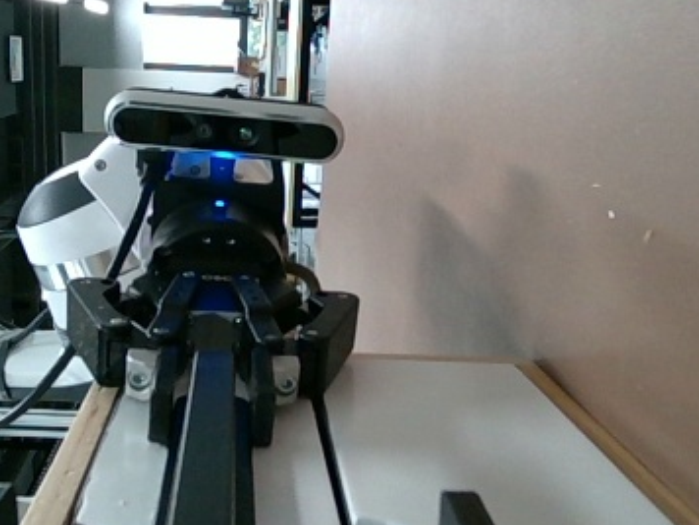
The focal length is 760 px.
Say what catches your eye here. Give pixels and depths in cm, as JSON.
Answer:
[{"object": "plain white panel", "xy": [454, 429], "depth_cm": 30.4}]

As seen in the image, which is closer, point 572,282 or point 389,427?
point 389,427

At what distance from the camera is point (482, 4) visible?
49.2cm

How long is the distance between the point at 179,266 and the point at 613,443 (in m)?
0.20

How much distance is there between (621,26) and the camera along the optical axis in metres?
0.32

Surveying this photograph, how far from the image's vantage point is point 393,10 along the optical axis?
77.9cm

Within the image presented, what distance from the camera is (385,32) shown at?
2.710 ft

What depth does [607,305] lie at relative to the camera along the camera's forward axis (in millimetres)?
321

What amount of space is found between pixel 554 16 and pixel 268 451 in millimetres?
252

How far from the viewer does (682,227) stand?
0.27 metres

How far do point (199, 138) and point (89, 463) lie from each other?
0.18 meters

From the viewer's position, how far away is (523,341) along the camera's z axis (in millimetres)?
409

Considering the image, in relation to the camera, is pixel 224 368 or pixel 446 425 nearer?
pixel 224 368

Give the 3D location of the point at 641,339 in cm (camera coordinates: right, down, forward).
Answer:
(10.8, 2.8, 29.5)

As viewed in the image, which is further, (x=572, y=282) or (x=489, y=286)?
(x=489, y=286)

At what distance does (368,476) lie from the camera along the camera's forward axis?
0.26 metres

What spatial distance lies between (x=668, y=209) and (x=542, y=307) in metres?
0.12

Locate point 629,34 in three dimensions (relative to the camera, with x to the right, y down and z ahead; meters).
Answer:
(0.111, -0.091, 0.307)
